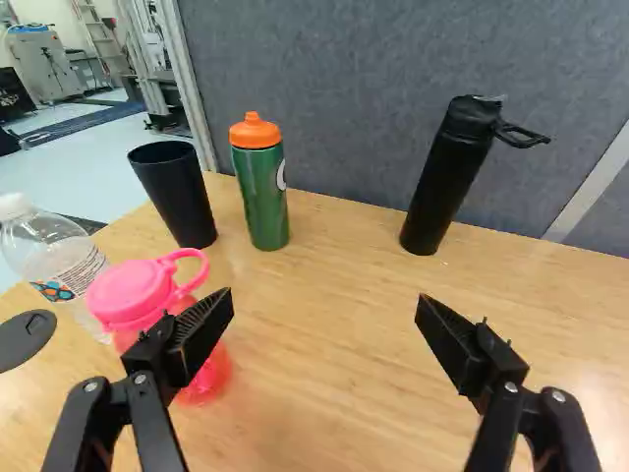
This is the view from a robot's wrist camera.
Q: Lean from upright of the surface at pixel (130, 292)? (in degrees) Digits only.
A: 80
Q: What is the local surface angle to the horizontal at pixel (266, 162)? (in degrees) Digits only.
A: 86
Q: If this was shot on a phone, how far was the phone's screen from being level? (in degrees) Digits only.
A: 49
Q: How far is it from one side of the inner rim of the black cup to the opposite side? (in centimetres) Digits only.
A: 8.3
